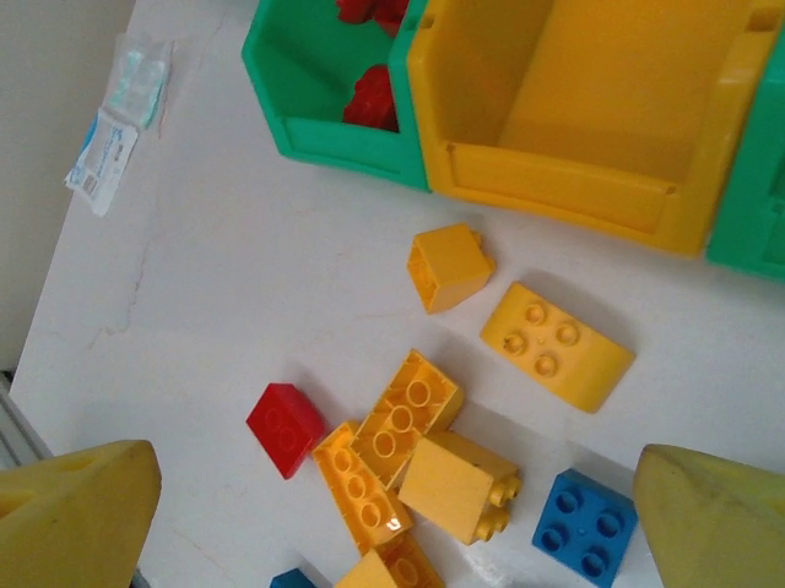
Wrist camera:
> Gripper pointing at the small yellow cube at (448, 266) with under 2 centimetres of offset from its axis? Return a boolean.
false
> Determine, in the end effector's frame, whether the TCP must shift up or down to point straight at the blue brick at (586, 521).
down
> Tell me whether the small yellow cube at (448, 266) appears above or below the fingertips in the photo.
above
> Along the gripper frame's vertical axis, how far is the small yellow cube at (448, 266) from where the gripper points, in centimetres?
down by 2.0
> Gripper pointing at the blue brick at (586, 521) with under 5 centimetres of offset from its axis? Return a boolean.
false
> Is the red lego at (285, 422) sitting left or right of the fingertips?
left
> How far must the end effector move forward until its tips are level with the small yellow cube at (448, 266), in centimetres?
14.5
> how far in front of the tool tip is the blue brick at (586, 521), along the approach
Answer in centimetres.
5.8
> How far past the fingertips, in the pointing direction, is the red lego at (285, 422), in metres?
0.145
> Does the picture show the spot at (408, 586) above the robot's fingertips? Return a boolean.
false
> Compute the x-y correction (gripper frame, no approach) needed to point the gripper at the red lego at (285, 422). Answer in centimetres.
left by 6.3 / down by 11.8
